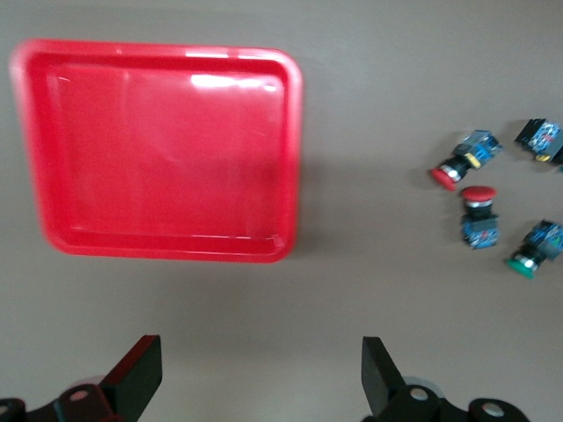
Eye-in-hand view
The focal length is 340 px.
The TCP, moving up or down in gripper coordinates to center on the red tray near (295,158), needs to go 10.8 centimetres up.
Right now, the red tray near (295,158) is 28.8 centimetres from the gripper tips.
